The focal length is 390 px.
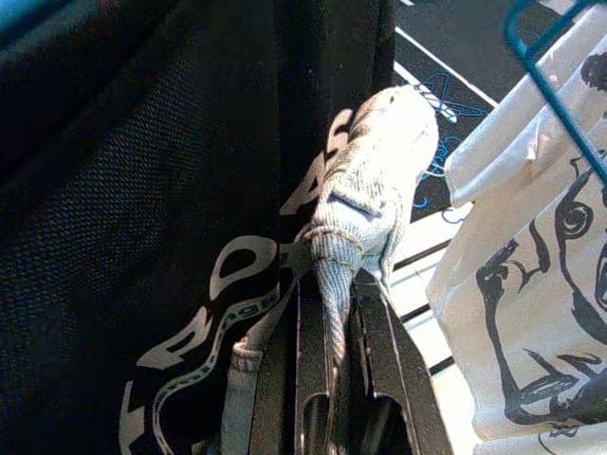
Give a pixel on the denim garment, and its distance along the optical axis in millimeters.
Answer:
(377, 181), 96 millimeters

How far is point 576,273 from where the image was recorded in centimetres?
40.0

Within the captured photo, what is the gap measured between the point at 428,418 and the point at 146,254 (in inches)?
3.05

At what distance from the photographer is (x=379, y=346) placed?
7.1 centimetres

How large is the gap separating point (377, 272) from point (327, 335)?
0.03 metres

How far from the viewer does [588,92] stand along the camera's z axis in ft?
1.37

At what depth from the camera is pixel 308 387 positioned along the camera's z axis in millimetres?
66

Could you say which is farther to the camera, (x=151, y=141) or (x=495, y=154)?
(x=495, y=154)

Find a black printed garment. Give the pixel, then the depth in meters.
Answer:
(142, 237), 0.090 meters

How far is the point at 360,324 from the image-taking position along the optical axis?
0.08 meters

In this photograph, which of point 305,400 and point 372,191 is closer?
point 305,400

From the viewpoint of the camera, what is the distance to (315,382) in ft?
0.22

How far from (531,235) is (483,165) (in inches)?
5.05

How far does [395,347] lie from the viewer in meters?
0.07

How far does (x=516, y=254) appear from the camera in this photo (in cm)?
50.1

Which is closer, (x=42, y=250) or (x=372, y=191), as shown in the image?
(x=42, y=250)

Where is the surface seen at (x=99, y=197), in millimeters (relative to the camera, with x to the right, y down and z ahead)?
(-39, -5, 71)

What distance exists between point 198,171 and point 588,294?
432mm

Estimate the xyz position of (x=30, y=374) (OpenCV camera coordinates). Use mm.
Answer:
(-56, 31, 77)
